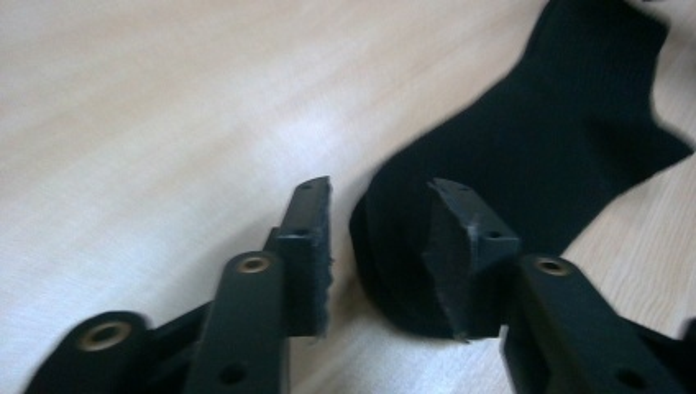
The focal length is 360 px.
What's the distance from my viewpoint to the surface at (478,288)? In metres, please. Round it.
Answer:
0.08 m.
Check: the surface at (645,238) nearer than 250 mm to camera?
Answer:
Yes.
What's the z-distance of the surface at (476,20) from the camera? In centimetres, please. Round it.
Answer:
23 cm.
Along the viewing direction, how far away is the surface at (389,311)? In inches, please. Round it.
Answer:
5 in.
